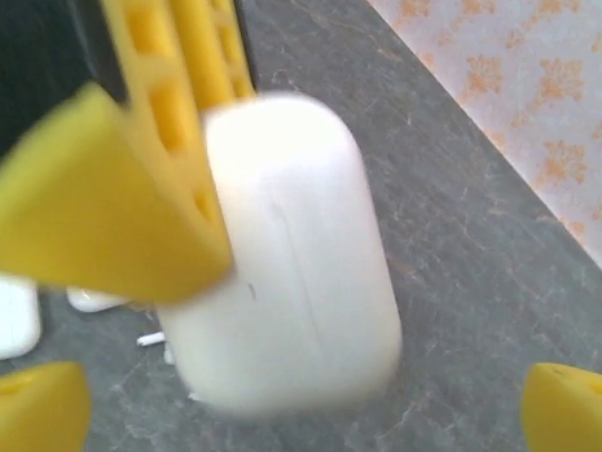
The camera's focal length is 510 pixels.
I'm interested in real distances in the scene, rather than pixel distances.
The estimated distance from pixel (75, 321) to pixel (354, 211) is 29 centimeters.
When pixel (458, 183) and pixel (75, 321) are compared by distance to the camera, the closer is pixel (75, 321).
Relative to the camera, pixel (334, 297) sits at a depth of 8 centimeters.
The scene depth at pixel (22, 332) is 30 centimeters.
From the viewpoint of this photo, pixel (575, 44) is 53 centimeters away.
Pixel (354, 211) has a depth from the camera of 8 centimeters.
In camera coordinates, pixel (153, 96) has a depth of 7 centimeters.
